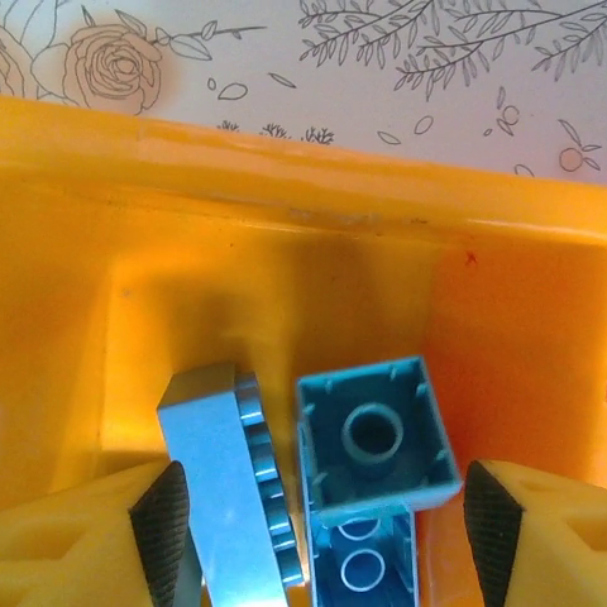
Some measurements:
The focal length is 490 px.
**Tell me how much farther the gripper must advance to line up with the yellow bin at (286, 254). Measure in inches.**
2.8 in

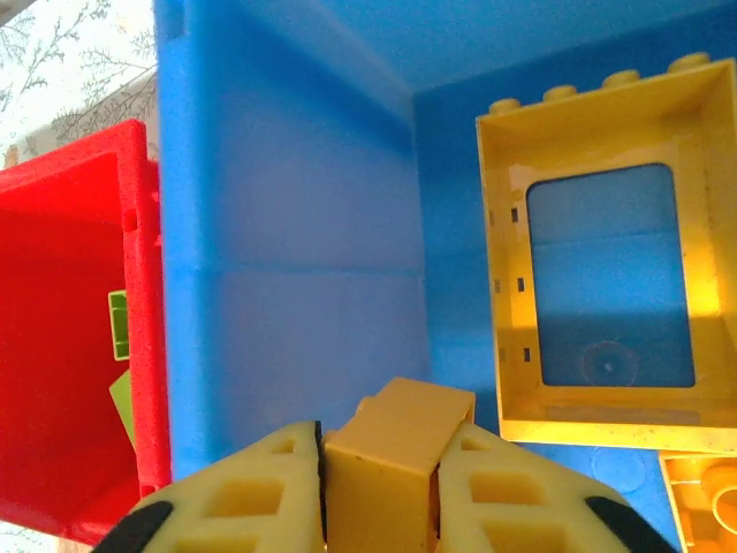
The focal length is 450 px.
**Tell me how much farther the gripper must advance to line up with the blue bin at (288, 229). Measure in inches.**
1.4 in

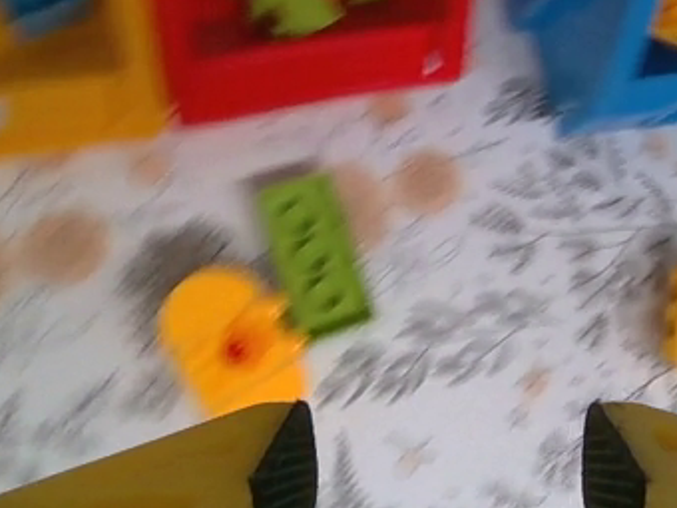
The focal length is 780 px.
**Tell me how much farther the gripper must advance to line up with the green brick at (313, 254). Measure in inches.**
7.6 in

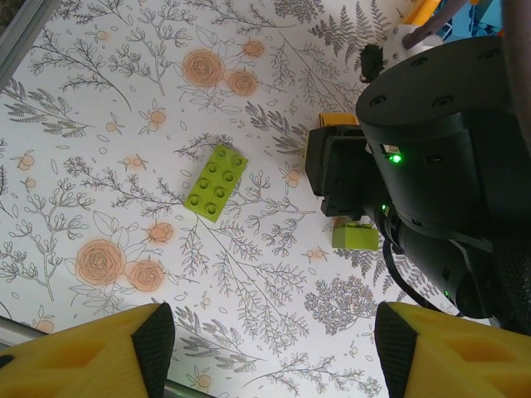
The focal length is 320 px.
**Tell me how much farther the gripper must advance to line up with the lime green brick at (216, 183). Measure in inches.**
7.5 in

